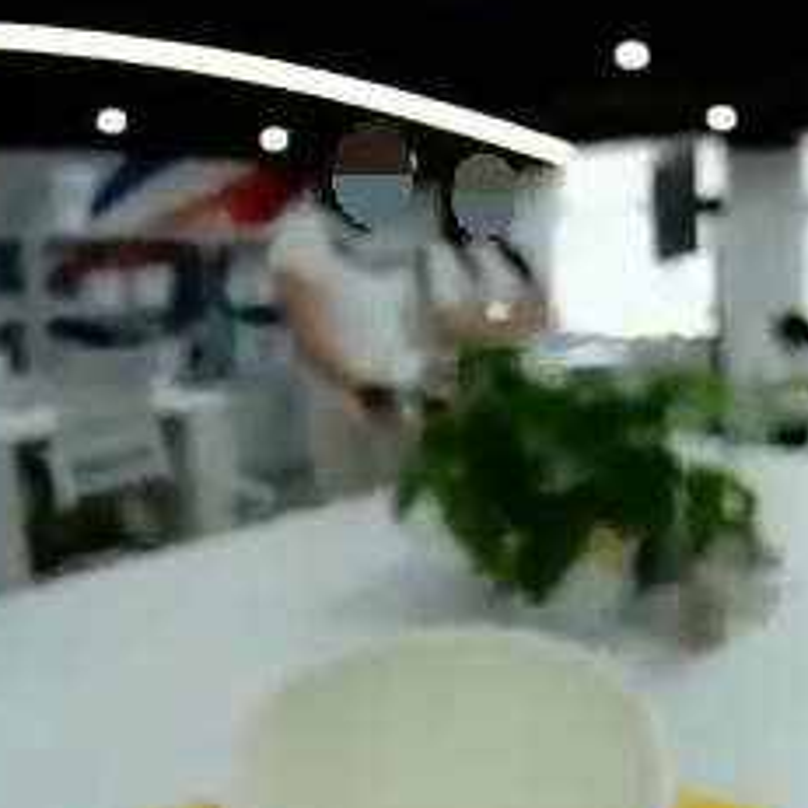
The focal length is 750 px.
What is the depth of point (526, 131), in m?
5.484
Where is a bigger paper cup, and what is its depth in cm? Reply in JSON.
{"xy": [449, 802], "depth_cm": 12.3}
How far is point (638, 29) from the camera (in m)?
4.066
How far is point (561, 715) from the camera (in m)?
0.114
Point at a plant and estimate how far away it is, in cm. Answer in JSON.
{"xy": [547, 470], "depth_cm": 66.3}
